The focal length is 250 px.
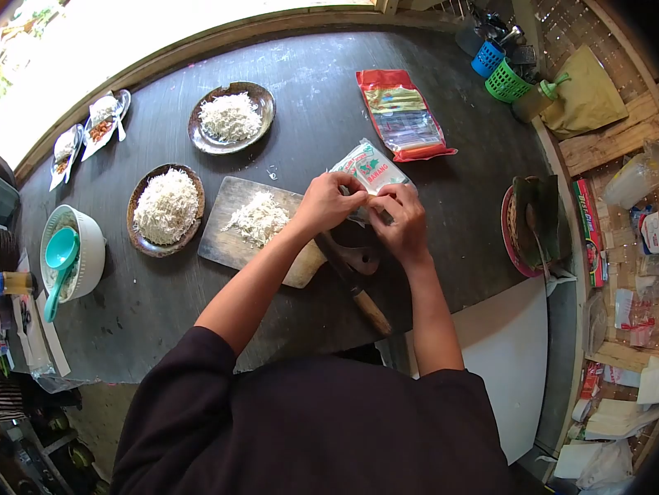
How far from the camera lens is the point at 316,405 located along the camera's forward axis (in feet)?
0.844

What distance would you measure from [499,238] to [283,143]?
517 millimetres

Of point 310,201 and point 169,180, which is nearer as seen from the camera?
point 310,201

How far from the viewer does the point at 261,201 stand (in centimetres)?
43.0

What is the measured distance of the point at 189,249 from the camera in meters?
0.421

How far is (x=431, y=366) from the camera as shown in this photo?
0.358 meters

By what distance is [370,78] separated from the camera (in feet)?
1.541

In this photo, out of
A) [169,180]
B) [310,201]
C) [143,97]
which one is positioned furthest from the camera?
[143,97]

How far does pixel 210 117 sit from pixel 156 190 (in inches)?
7.29

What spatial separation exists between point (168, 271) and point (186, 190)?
0.162 metres

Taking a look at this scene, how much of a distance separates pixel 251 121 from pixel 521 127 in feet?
2.454

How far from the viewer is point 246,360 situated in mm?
418

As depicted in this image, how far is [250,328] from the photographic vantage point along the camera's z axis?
0.326 metres

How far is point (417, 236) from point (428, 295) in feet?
0.316

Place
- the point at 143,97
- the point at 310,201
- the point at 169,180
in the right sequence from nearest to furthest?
the point at 310,201
the point at 169,180
the point at 143,97

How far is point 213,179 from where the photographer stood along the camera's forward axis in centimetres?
44.4

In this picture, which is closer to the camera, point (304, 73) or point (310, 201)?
point (310, 201)

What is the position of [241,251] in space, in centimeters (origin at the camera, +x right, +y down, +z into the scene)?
(-15.4, 0.7, 42.5)

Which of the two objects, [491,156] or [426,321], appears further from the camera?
[491,156]

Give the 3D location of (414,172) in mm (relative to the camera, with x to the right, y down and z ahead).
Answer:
(178, -156, 489)

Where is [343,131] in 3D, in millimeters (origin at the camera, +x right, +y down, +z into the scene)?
(31, -235, 477)

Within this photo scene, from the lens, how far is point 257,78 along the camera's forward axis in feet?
1.567

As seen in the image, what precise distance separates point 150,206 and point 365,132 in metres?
0.446
